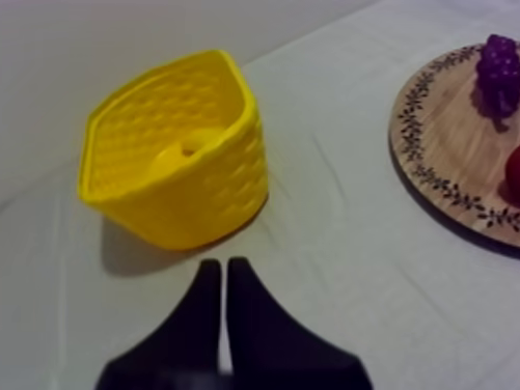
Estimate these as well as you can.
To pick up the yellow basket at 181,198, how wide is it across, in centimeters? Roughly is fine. 18 centimeters
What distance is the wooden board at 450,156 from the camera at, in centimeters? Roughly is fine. 34 centimeters
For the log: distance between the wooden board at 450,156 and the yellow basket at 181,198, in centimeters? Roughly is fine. 26 centimeters
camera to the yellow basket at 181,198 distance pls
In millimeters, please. 350 millimeters
